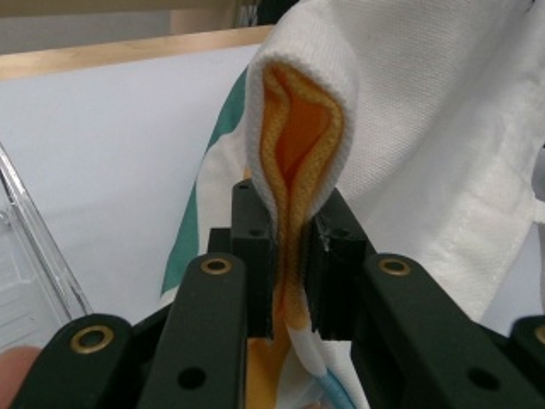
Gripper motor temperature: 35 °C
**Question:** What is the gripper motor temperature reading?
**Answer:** 35 °C

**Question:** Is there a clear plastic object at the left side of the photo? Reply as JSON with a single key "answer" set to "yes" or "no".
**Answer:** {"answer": "yes"}

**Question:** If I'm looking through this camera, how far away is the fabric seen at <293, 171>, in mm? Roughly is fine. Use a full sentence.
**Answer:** The distance from the camera to the fabric seen at <293, 171> is 89 mm.

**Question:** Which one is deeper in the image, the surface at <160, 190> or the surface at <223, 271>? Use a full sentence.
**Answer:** From the camera's viewpoint, the farther of the surface at <223, 271> and the surface at <160, 190> is the surface at <160, 190>.

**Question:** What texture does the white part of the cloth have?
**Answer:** It has a visible woven texture.

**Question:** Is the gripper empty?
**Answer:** No, it is holding cloth.

